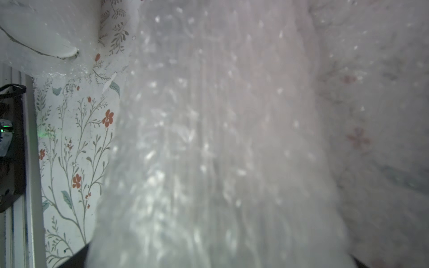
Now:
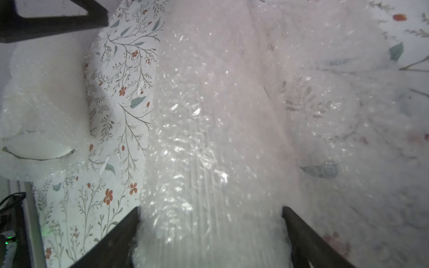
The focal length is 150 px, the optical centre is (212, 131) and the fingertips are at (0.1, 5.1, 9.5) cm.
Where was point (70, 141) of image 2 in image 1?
[71, 35]
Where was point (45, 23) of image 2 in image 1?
out of view
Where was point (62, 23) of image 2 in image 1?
out of view
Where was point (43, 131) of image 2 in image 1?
[37, 8]
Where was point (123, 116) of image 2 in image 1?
[139, 28]
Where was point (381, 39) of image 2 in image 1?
out of view
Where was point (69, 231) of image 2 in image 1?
[63, 141]
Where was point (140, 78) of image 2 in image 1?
out of view
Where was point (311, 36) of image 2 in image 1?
out of view
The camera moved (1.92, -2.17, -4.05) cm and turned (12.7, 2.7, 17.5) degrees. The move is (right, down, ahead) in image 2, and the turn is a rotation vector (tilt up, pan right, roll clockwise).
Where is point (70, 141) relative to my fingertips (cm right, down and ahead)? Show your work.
Match in image 1: (71, 35)
Lens distortion: small, but non-square pixels can throw off triangulation
Estimated depth ≈ 20.7 cm
Right of the camera = (x − centre x) × depth ÷ focal length = (70 − 212) × 20.7 ÷ 150 = -19.6 cm
Down from the camera = (y − centre y) × depth ÷ focal length = (141 − 131) × 20.7 ÷ 150 = 1.4 cm
Offset = (right, down, depth) − fingertips = (-19.6, 1.4, 20.7) − (0.1, 5.1, 9.5) = (-19.7, -3.7, 11.2) cm
If I closed now, would that point be between the fingertips? no
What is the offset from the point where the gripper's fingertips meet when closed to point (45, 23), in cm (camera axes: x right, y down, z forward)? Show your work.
Match in image 1: out of view, so can't triangulate
Estimated depth ≈ 11.2 cm
Right of the camera ≈ -12.6 cm
Down from the camera ≈ -7.5 cm
Offset = (right, down, depth) − fingertips = (-12.6, -7.5, 11.2) − (0.1, 5.1, 9.5) = (-12.7, -12.6, 1.7) cm
If I closed now, would that point be between the fingertips? no
